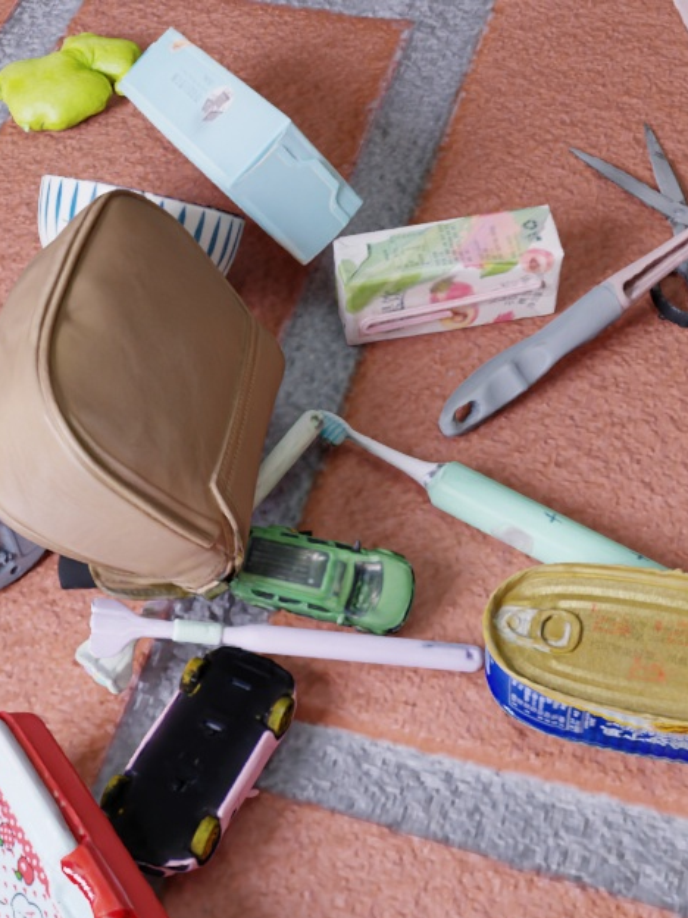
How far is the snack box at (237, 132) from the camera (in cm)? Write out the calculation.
Edge pixels: (145, 49), (339, 234)
Actual span ≈ 15.6 cm
Span in pixels = √((339 - 145)² + (234 - 49)²) = 268 px
Focal length ≈ 1350 px
Distance from the camera = focal length × actual span / span in pixels = 1350 × 15.6 / 268 = 78.6 cm
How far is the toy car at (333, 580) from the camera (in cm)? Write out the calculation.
Edge pixels: (244, 560), (413, 600)
Actual span ≈ 8.4 cm
Span in pixels = √((413 - 244)² + (600 - 560)²) = 174 px
Distance from the camera = focal length × actual span / span in pixels = 1350 × 8.4 / 174 = 65.2 cm
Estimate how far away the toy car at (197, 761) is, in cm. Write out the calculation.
Edge pixels: (269, 657), (134, 861)
Actual span ≈ 11.1 cm
Span in pixels = √((269 - 134)² + (861 - 657)²) = 245 px
Distance from the camera = focal length × actual span / span in pixels = 1350 × 11.1 / 245 = 61.2 cm
